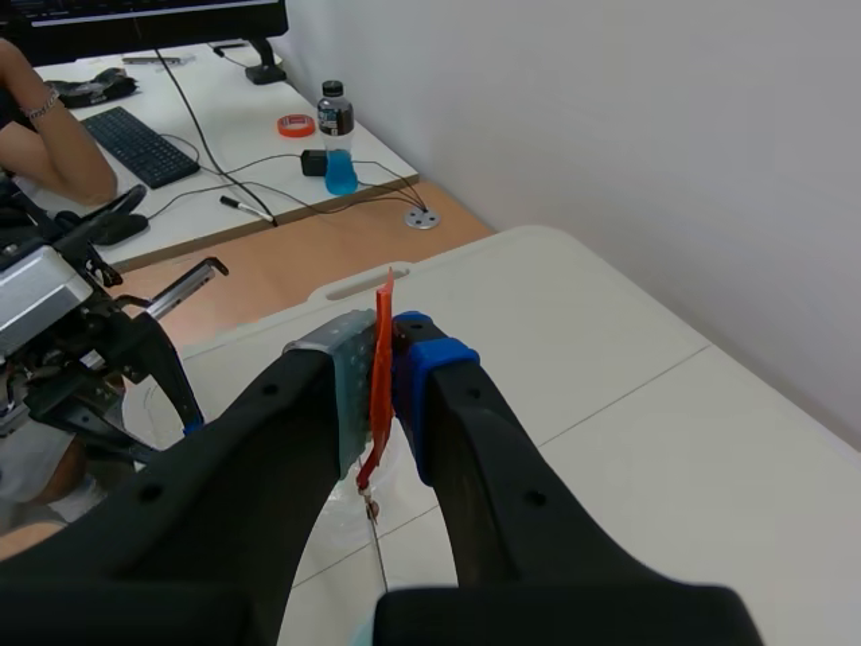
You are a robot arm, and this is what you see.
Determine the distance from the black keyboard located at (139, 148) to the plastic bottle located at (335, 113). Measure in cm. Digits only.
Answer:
52.9
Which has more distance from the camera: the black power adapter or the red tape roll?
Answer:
red tape roll
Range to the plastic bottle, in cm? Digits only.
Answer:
99.8
